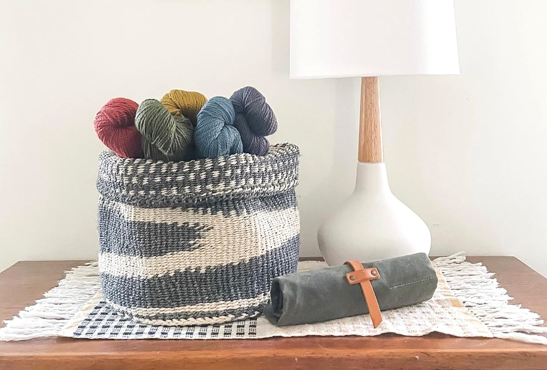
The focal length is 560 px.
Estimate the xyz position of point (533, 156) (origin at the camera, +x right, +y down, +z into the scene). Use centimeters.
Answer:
(53, -6, 115)

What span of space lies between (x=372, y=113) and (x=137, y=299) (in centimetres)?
50

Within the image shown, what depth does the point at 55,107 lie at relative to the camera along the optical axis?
1120mm

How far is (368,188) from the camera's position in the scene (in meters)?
0.95

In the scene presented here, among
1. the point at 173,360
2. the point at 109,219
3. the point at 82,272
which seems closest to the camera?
the point at 173,360

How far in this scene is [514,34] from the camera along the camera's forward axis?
1.11m

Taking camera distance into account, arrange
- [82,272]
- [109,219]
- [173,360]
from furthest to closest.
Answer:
[82,272], [109,219], [173,360]

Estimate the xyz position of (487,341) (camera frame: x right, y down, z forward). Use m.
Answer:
(0.28, 0.20, 0.72)

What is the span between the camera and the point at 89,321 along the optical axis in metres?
0.80

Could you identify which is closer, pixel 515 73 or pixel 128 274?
pixel 128 274

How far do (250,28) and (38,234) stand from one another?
607mm

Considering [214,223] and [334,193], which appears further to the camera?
[334,193]

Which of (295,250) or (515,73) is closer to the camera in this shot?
(295,250)

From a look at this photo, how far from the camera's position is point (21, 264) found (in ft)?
3.67

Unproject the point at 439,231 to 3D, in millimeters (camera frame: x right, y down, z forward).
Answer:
(347, 96, 1171)

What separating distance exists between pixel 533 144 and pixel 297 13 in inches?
23.0

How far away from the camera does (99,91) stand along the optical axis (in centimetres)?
112

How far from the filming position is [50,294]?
0.92 metres

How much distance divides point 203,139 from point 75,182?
0.50 m

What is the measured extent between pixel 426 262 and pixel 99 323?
485mm

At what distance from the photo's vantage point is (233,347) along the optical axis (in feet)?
2.33

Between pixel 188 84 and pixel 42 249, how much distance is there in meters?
0.46

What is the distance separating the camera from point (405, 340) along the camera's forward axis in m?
0.73
